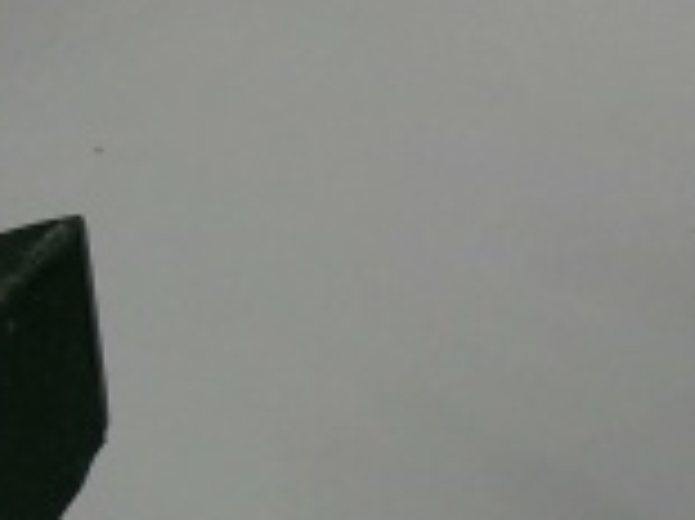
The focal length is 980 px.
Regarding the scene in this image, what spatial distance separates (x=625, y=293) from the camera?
0.24m

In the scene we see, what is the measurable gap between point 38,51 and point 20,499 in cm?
29.7

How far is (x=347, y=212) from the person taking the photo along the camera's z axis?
0.907ft

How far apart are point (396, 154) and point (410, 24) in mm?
67

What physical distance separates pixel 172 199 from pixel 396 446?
0.11 meters

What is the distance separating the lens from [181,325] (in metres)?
0.26

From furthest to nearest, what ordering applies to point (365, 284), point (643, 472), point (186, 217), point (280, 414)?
1. point (186, 217)
2. point (365, 284)
3. point (280, 414)
4. point (643, 472)

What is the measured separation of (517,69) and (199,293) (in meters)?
0.12

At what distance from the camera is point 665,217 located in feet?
0.85

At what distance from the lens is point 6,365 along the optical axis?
7.8cm

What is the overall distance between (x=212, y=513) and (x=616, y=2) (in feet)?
0.71

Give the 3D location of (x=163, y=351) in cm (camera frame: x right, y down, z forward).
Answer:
(-4.5, 2.2, 25.3)

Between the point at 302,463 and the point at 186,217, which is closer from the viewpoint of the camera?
the point at 302,463

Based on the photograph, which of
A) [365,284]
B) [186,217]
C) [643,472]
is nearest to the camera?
[643,472]

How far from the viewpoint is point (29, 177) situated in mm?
306

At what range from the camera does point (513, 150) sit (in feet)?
0.94

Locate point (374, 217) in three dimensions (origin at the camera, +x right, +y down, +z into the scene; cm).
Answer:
(0.8, -1.2, 27.4)

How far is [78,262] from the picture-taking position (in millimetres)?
89

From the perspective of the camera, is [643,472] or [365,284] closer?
[643,472]

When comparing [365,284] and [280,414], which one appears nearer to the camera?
[280,414]

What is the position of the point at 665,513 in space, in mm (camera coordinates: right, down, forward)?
(67, 53, 203)

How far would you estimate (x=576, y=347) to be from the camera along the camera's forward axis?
235 mm
